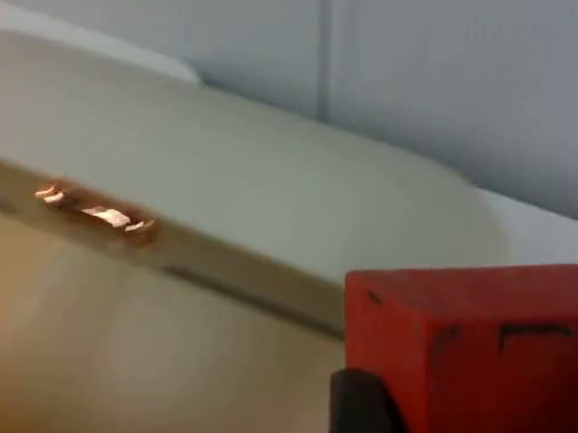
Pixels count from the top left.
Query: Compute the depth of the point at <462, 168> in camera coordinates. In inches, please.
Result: From the lens, the point at <462, 168> is about 24.6 in away.
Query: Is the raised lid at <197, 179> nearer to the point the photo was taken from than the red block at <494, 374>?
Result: No.
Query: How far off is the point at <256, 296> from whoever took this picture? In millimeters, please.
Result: From the viewpoint of this photo, the point at <256, 296> is 497 mm away.
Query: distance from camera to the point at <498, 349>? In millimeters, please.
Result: The range from the camera to the point at <498, 349> is 91 mm.
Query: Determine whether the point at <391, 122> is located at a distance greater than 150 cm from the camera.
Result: No.
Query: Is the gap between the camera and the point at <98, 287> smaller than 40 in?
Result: Yes.
